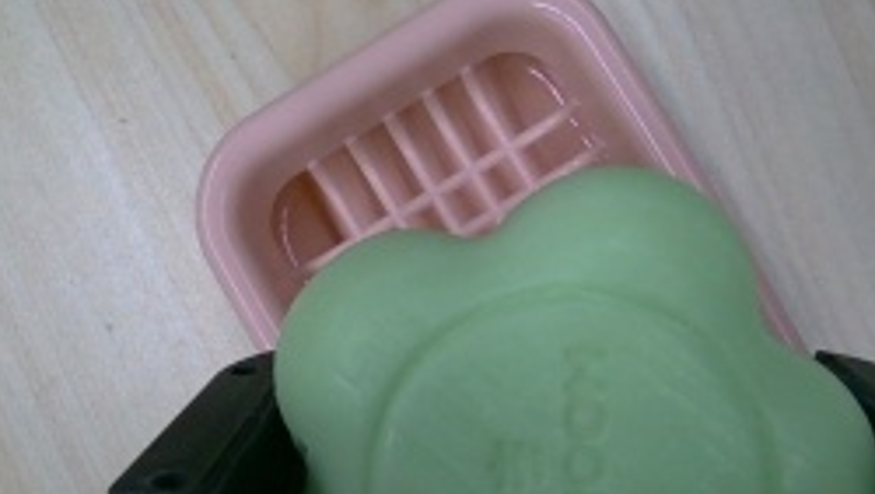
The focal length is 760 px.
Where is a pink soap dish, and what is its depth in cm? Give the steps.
Location: (491, 99)
Endpoints: (202, 223), (634, 70)
Apparent size = sqrt((634 - 202)^2 + (223 - 70)^2) = 458 px
Actual size ≈ 8.3 cm
Distance from the camera = focal length * actual size / apparent size = 760 * 8.3 / 458 = 13.8 cm
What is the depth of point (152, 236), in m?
0.17
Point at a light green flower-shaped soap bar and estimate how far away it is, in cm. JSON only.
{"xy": [593, 485], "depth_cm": 6.8}
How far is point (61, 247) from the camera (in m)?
0.17
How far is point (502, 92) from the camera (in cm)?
15.1
